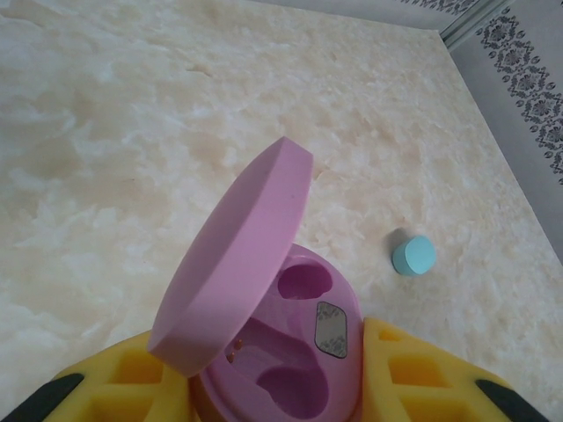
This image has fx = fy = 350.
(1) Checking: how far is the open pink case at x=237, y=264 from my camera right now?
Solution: 2.2in
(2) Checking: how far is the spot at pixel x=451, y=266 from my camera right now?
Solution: 18.7in
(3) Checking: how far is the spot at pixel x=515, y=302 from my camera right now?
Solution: 20.7in
